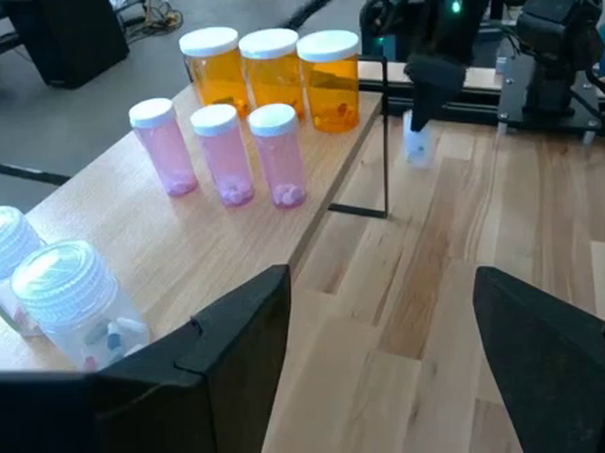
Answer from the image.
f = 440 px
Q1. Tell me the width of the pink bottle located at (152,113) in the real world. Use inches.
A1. 0.9 in, roughly.

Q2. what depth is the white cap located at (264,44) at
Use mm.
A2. Approximately 328 mm.

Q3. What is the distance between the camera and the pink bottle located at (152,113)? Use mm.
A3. The depth is 267 mm.

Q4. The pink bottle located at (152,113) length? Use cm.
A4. It comes to about 6.5 cm.

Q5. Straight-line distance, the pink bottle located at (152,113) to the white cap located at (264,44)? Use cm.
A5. My estimate is 10.5 cm.

